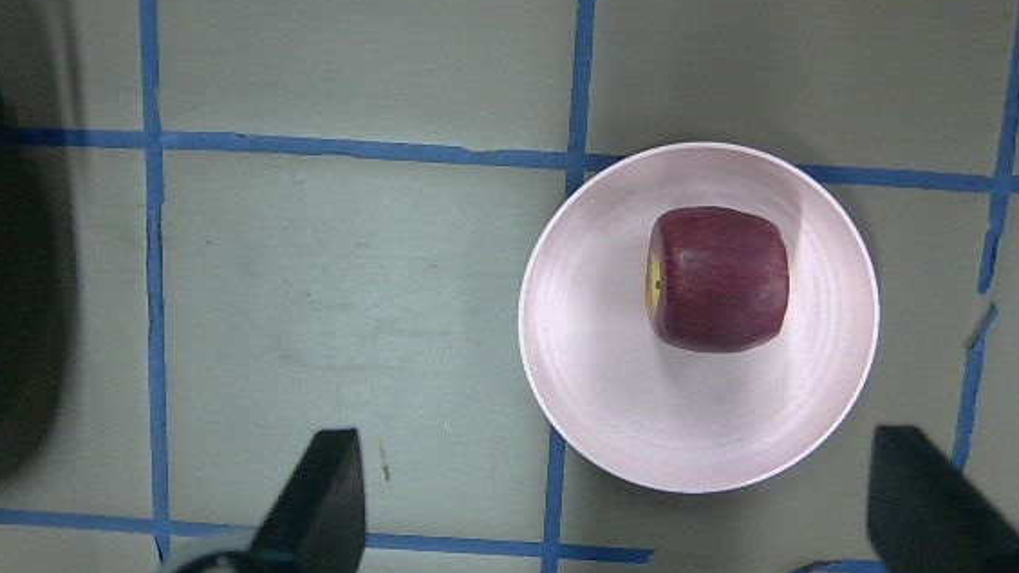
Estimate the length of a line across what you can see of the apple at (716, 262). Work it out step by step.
Real span ≈ 7.2 cm
Endpoints: (716, 206), (716, 353)
Apparent span = 353 − 206 = 147 px
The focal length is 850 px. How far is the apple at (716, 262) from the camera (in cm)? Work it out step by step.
Distance = focal length × real span ÷ apparent span = 850 × 7.2 ÷ 147 = 41.6 cm
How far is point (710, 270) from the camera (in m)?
0.399
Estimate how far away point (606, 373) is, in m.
0.484
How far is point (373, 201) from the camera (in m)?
0.475
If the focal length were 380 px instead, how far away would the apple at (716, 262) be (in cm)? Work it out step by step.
Distance = focal length × real span ÷ apparent span = 380 × 7.2 ÷ 147 = 18.6 cm
